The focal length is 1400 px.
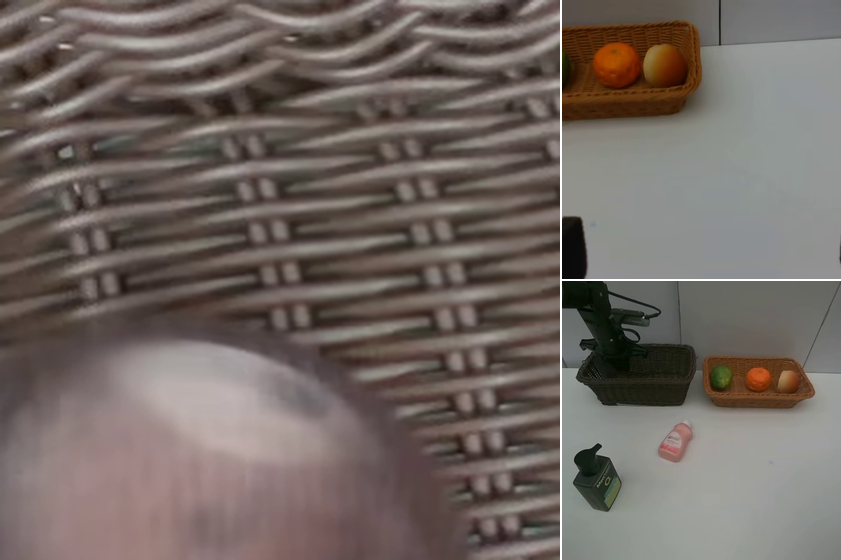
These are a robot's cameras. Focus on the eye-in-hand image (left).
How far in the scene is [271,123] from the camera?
253mm

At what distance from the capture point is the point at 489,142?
248 millimetres

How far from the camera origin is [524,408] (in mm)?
246

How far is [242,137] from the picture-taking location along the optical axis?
0.834 feet

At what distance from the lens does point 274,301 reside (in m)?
0.252

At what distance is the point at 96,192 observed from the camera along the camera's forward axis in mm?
257

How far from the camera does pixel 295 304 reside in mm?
252

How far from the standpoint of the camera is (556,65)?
0.804 feet

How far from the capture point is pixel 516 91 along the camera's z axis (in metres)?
0.246
